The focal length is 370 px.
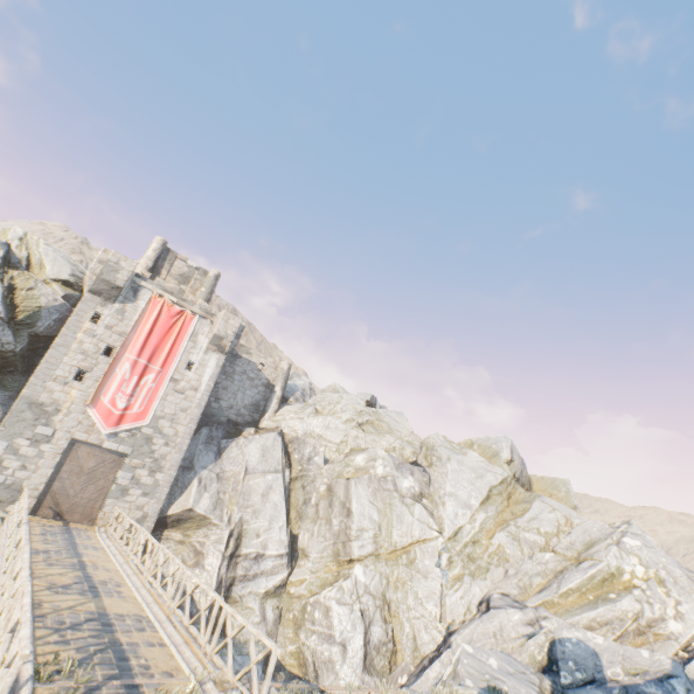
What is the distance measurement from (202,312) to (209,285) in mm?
6530

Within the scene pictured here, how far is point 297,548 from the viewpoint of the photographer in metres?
24.6

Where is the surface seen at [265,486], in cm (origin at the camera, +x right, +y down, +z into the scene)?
(-563, 977, 2628)

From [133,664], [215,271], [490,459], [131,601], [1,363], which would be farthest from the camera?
[215,271]

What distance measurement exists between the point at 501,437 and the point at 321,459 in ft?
47.0

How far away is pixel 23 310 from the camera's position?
22.0m

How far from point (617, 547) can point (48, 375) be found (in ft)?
102

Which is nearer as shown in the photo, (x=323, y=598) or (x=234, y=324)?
(x=323, y=598)

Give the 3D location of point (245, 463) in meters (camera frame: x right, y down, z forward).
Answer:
(-7.25, 8.42, 27.19)

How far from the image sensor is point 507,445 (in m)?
28.7

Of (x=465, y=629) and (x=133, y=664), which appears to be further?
(x=465, y=629)

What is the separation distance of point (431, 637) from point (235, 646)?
1019 cm

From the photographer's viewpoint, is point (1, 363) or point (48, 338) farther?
point (48, 338)

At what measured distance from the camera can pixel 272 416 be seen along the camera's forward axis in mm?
31146

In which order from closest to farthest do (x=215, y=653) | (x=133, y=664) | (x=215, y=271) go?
(x=133, y=664), (x=215, y=653), (x=215, y=271)

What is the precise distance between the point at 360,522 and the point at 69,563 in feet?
50.6

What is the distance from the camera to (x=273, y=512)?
2530 cm

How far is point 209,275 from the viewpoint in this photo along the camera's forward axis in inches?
1274

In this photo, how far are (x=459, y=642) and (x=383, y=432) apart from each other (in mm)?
16720

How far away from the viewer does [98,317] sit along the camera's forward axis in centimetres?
2365

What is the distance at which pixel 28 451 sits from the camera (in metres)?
19.6

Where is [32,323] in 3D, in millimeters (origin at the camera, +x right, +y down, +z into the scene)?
(-18100, -1354, 21890)

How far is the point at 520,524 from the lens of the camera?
2361cm
